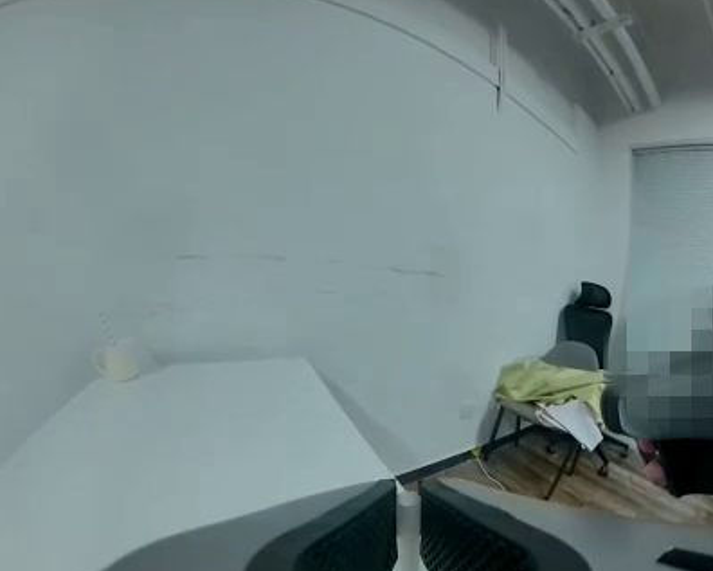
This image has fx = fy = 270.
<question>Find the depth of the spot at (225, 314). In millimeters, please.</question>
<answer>about 821 mm</answer>
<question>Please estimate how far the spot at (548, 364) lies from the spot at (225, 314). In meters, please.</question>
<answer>about 1.608 m</answer>
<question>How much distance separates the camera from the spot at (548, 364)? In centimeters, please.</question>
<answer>about 127.5 cm</answer>
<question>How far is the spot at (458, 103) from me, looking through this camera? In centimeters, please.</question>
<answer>about 112.8 cm</answer>
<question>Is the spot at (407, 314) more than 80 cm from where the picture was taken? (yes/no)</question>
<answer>yes</answer>
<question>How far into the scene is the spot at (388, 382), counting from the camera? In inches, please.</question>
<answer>about 41.2 in</answer>
